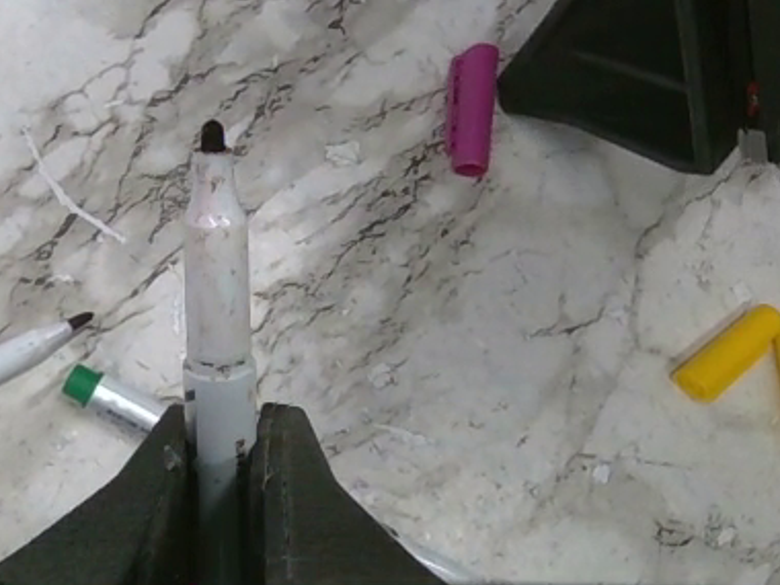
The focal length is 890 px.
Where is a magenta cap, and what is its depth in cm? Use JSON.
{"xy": [475, 66], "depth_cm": 27.6}
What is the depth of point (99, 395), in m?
0.229
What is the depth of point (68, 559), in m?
0.082
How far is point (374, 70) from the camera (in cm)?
27.9
